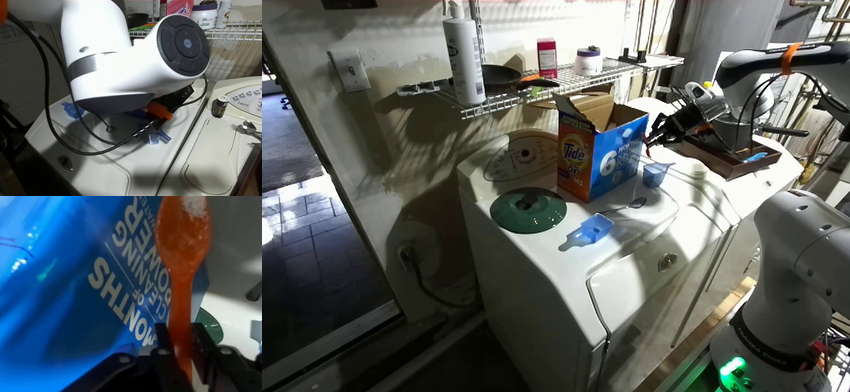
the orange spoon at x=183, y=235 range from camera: 15.5 centimetres.
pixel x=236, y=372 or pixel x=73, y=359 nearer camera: Pixel x=236, y=372.
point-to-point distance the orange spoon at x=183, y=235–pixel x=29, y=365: 11.0 centimetres.
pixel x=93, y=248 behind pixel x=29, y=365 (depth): 2.7 centimetres.
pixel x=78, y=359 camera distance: 16.9 centimetres.
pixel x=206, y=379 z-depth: 13.8 centimetres.
